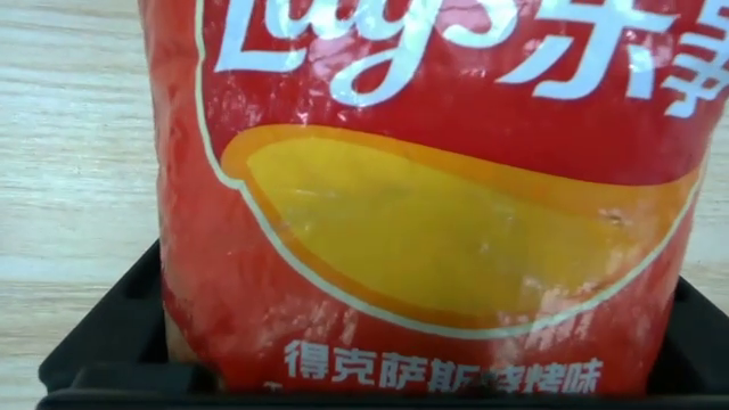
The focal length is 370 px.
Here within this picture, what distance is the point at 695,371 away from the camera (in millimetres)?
63
